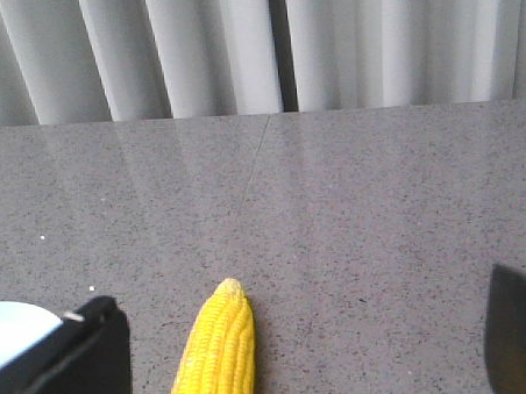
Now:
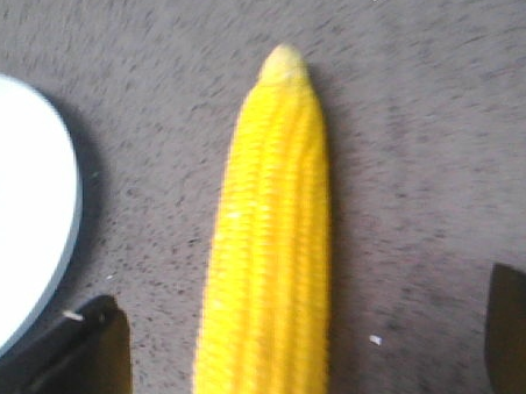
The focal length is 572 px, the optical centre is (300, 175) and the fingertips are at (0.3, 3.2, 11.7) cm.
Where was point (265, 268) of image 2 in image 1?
[209, 389]
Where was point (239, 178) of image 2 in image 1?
[195, 343]
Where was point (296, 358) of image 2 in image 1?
out of view
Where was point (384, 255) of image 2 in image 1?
out of view
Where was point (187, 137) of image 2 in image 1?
[156, 343]
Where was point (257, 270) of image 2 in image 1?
[204, 390]
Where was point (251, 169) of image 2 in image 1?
[205, 336]
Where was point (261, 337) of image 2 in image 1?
out of view
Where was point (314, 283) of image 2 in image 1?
out of view
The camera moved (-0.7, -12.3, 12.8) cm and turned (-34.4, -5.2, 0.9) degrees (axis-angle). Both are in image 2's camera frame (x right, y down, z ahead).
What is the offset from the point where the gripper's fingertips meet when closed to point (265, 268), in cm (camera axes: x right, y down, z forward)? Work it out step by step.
Same point in image 1: (209, 389)
Lens distortion: small
Corrected for the turn = (209, 389) rotated by (34.4, 5.2, -0.9) degrees = (266, 34)
Disparity in y = 34 - 268 = -234 px
Pixels from centre = 34 - 175 = -141 px
Depth = (focal length × move down - pixels from centre × move ahead) / disparity = (572 × (-12.3) - (-141) × 12.8) / (-234) = (-7035.6 - (-1804.8)) / (-234) = -5230.8 / (-234) = 22.4 cm
Right of the camera = (x - centre x) × depth / focal length = (265 - 300) × 22.4 / 572 = -1.4 cm
Down from the camera = (y - centre y) × depth / focal length = (268 - 175) × 22.4 / 572 = 3.6 cm
Offset = (right, down, depth) - fingertips = (-1.4, 3.6, 22.4) - (0.3, 3.2, 11.7) = (-1.7, 0.4, 10.7) cm
Would closing now pinch that exact spot? no
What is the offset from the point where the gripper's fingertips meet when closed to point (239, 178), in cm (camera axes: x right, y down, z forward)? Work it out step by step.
Same point in image 1: (195, 343)
Lens distortion: small
Corrected for the turn = (195, 343) rotated by (34.4, 5.2, -0.9) degrees = (249, -10)
Disparity in y = -10 - 178 = -188 px
Pixels from centre = -10 - 175 = -185 px
Depth = (focal length × move down - pixels from centre × move ahead) / disparity = (572 × (-12.3) - (-185) × 12.8) / (-188) = (-7035.6 - (-2368)) / (-188) = -4667.6 / (-188) = 24.8 cm
Right of the camera = (x - centre x) × depth / focal length = (239 - 300) × 24.8 / 572 = -2.6 cm
Down from the camera = (y - centre y) × depth / focal length = (178 - 175) × 24.8 / 572 = 0.1 cm
Offset = (right, down, depth) - fingertips = (-2.6, 0.1, 24.8) - (0.3, 3.2, 11.7) = (-2.9, -3.1, 13.1) cm
Would closing now pinch that exact spot? no
